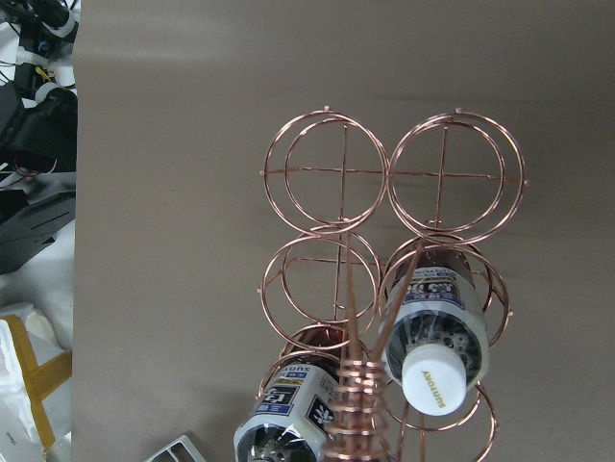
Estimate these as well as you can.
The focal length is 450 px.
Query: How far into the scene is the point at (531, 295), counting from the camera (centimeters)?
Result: I'd estimate 48.4cm.
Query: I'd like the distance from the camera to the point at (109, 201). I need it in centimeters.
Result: The point at (109, 201) sits about 58.5cm away.
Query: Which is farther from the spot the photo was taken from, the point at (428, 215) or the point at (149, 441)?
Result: Farther: the point at (149, 441)
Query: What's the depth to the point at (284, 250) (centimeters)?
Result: The camera is 54.0cm from the point at (284, 250).
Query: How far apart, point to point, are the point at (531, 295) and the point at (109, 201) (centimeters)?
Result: Estimated: 52.4cm.
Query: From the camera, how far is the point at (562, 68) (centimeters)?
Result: 45.1cm, roughly.
